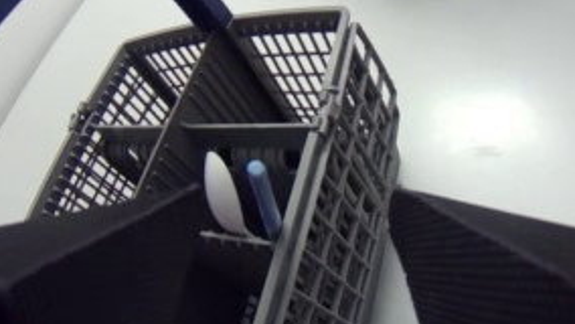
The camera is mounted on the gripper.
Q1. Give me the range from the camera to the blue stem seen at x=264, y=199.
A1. around 15.1 centimetres

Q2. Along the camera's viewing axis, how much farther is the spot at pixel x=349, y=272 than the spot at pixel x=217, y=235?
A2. around 2.7 centimetres

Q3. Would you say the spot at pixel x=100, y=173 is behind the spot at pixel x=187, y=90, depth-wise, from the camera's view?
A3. yes

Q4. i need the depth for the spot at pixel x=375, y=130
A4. around 21.6 centimetres

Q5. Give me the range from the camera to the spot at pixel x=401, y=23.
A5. around 34.2 centimetres

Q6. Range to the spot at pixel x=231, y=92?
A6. around 23.7 centimetres

